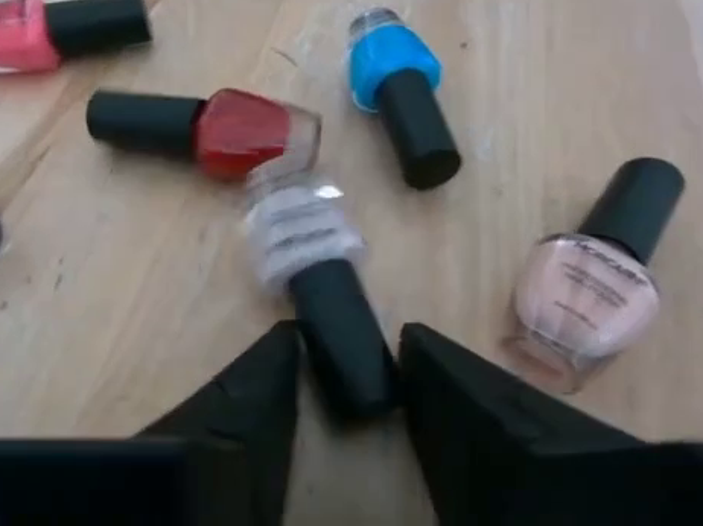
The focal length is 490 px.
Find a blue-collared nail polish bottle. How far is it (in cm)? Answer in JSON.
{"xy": [394, 67], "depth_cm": 12.5}
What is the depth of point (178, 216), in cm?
12.2
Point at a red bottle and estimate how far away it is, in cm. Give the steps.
Pixel: (236, 129)
Edges: (90, 134), (318, 134)
Apparent size = 318 - 90 = 228 px
Physical size ≈ 5.8 cm
Distance = focal length × physical size / apparent size = 490 × 5.8 / 228 = 12.5 cm
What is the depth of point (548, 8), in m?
0.17
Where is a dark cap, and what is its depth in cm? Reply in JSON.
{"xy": [627, 216], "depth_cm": 10.3}
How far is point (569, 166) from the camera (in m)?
0.13
